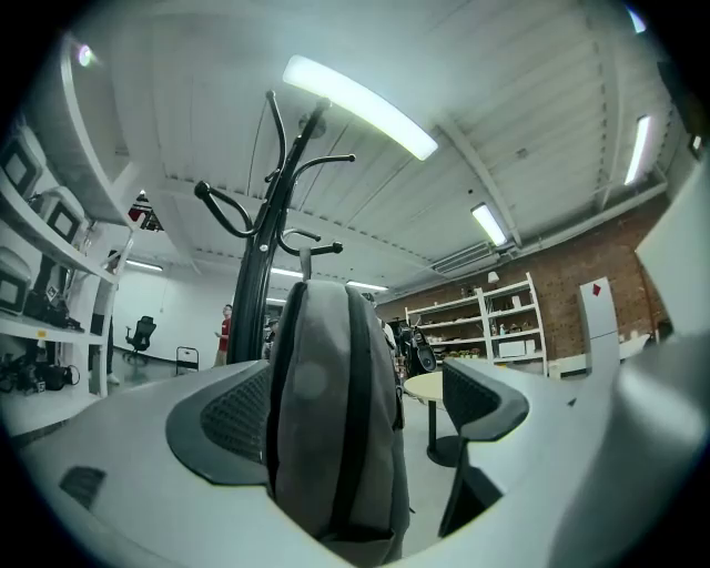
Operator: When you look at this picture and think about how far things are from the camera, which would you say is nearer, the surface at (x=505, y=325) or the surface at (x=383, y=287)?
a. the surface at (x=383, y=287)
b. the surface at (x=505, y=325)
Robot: b
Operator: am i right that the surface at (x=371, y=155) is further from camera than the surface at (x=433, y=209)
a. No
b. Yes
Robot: a
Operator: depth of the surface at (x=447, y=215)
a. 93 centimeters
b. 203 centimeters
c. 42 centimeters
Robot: b
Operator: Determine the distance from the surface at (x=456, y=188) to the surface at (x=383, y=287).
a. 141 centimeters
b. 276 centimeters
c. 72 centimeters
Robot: b
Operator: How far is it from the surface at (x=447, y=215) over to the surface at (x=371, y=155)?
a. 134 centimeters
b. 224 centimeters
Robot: a
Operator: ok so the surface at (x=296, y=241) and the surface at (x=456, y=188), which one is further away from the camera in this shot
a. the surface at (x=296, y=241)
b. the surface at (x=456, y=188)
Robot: a
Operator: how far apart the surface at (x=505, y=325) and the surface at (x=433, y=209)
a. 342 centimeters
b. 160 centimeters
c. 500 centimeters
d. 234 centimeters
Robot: d
